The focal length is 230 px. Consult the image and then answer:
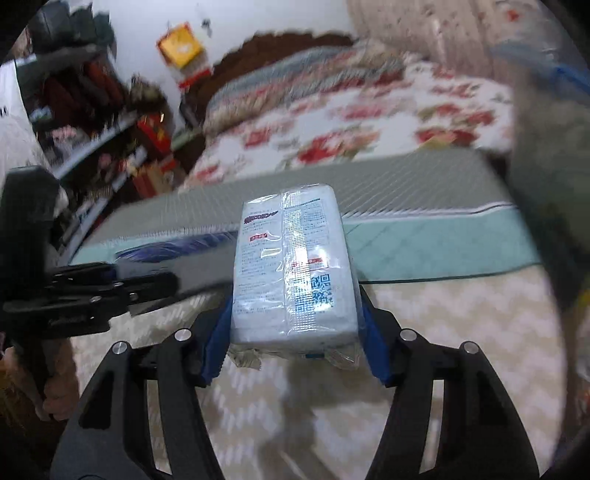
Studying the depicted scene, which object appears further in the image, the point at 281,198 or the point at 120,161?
the point at 120,161

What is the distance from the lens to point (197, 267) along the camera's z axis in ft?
0.494

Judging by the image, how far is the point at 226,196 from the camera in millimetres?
369

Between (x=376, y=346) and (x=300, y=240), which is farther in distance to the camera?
(x=300, y=240)

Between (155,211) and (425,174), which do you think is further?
(155,211)

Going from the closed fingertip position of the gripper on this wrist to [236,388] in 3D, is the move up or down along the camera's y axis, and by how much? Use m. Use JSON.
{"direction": "down", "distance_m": 0.076}

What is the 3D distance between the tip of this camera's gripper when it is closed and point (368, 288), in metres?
0.071

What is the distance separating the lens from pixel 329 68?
1.158 metres

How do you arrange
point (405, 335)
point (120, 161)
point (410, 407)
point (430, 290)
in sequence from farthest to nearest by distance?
point (120, 161)
point (430, 290)
point (405, 335)
point (410, 407)

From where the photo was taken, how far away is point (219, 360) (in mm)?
75

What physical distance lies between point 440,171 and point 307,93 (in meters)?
1.113

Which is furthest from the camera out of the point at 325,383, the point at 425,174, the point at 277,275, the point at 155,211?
the point at 155,211

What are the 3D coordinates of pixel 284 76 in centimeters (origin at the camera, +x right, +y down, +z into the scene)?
(-8.7, -123.8, 143.1)

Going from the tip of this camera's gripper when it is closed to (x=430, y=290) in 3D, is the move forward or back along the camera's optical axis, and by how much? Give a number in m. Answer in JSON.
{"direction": "forward", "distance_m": 0.021}

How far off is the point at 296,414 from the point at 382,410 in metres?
0.055

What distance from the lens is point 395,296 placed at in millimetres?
158

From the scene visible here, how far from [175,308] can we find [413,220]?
26.8 centimetres

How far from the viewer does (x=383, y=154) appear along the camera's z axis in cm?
42.2

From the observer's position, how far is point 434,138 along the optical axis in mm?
409

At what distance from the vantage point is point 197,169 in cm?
79.9

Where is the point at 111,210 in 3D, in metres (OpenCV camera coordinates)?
(-1.236, -0.182, 1.151)

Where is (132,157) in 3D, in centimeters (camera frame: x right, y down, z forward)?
(-141.6, -68.8, 150.9)

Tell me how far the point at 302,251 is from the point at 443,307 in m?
0.123

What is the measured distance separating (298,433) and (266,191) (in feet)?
1.000

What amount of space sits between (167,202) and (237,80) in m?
1.673

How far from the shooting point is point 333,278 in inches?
3.59

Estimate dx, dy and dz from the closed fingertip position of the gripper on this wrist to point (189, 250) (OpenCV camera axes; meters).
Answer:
(-0.079, -0.027, 0.025)
